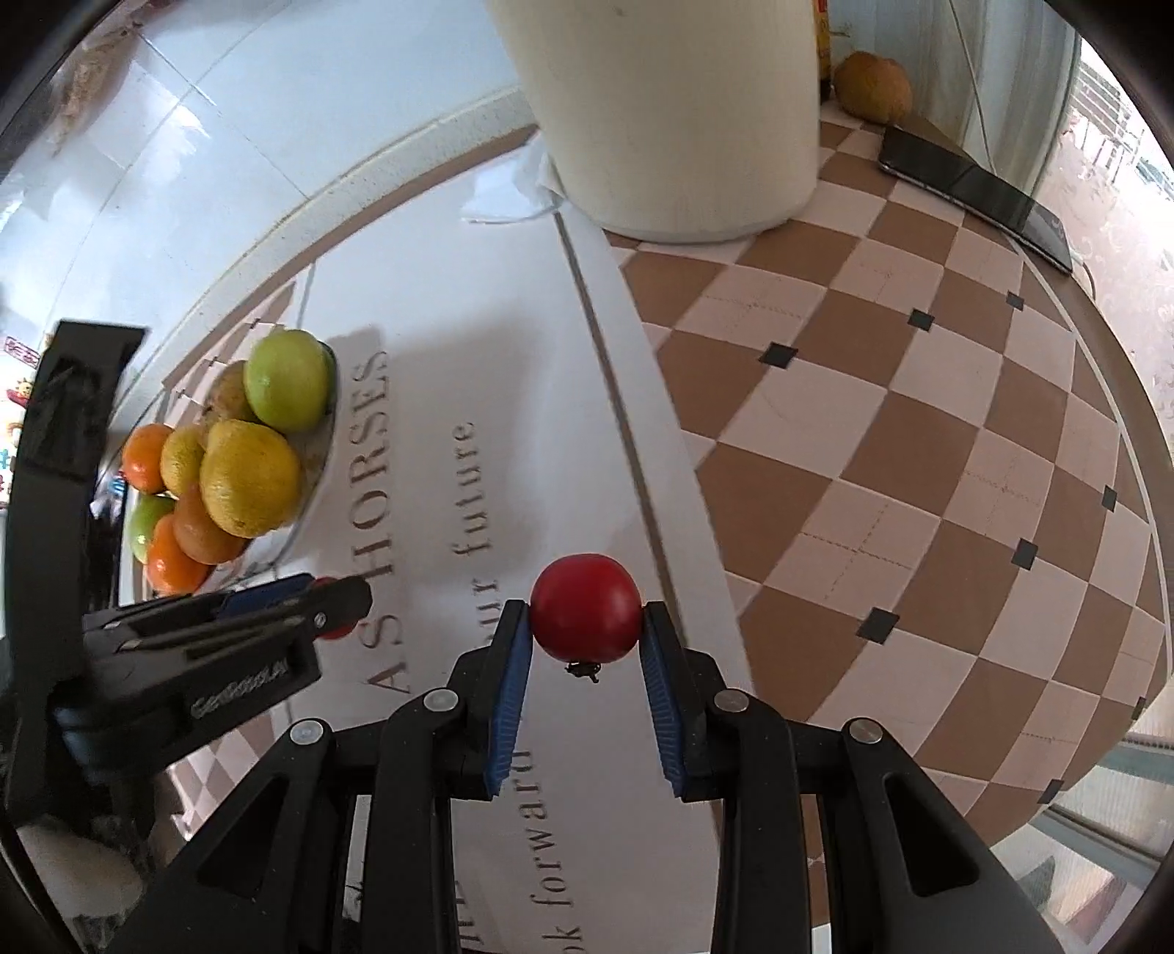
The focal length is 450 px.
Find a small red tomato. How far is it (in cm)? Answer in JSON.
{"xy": [585, 601], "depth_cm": 10.5}
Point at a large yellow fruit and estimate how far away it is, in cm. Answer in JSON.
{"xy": [250, 475], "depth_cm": 18.1}
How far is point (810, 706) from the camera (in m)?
0.14
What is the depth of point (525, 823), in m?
0.15
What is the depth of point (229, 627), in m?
0.09
